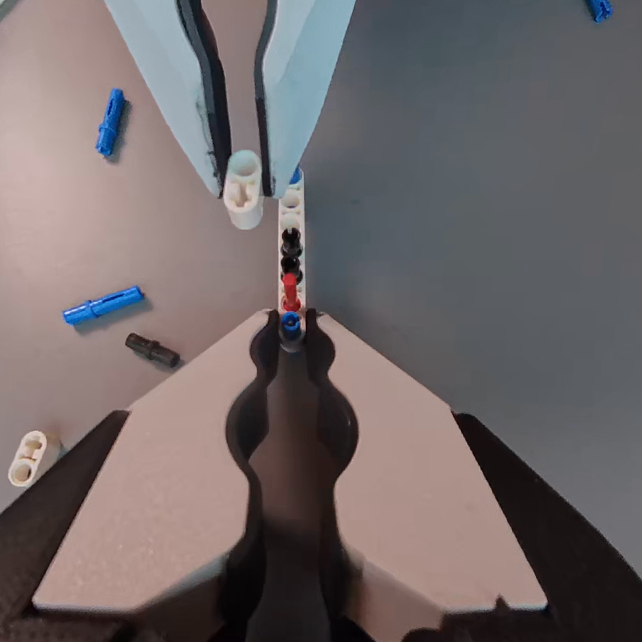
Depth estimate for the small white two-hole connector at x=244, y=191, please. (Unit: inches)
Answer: 4.7 in
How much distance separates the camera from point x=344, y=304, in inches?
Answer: 6.3 in
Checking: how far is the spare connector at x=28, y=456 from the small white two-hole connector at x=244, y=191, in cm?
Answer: 9.4 cm
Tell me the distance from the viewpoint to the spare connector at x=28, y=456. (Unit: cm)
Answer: 13.8 cm
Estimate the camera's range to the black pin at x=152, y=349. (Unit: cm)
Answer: 15.0 cm
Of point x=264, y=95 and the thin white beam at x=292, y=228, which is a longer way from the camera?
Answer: The thin white beam at x=292, y=228
